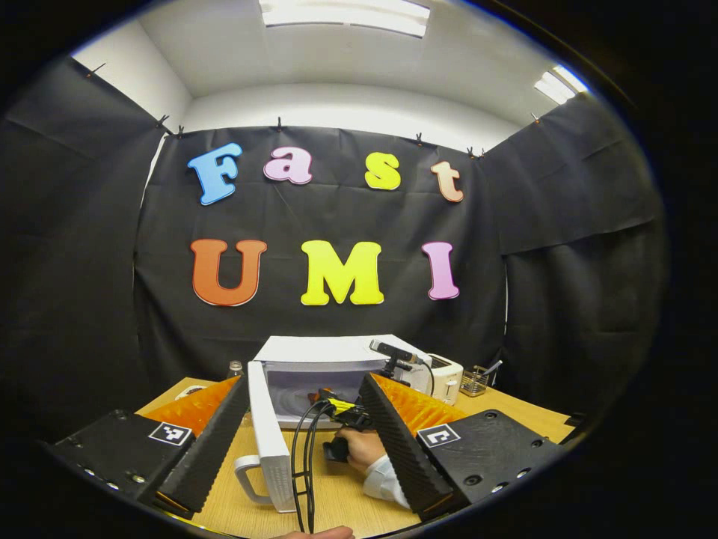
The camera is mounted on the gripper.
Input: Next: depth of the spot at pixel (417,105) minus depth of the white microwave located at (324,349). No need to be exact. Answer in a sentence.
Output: It's 748 millimeters deeper.
